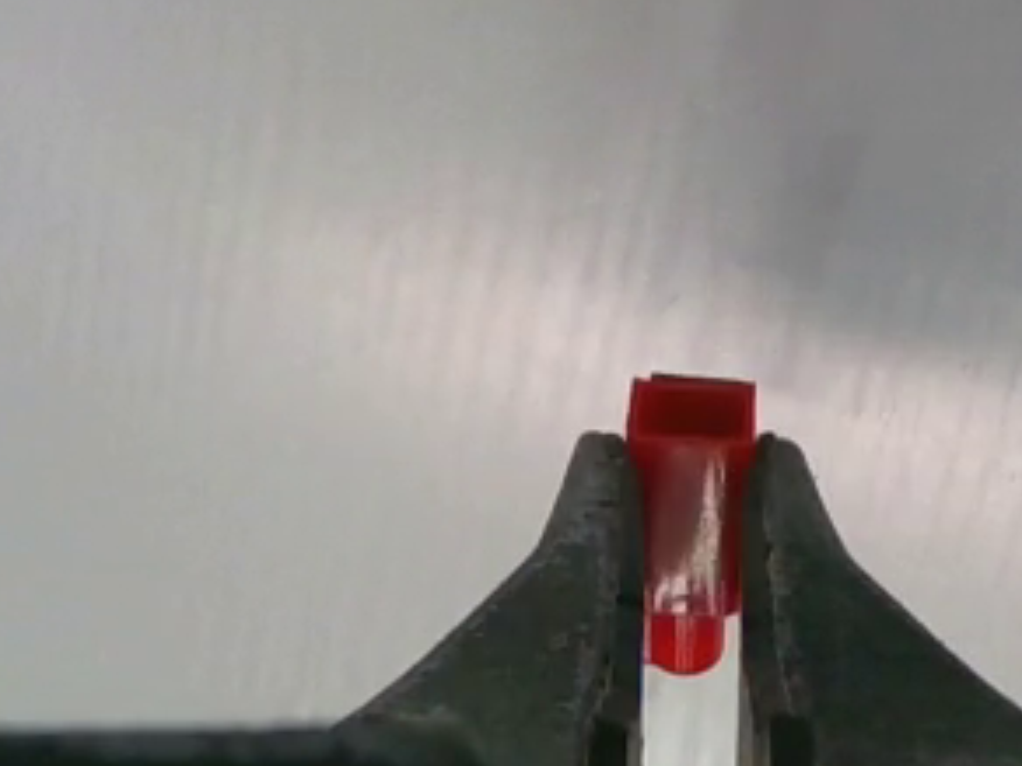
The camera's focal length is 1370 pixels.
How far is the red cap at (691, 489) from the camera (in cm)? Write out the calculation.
Actual size ≈ 3.2 cm
Endpoints: (691, 379), (691, 673)
Size in pixels = 673 - 379 = 294 px
Depth = focal length × actual size / size in pixels = 1370 × 3.2 / 294 = 14.9 cm
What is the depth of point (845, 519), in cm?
19.1
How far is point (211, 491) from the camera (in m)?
0.209
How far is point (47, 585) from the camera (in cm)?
22.1
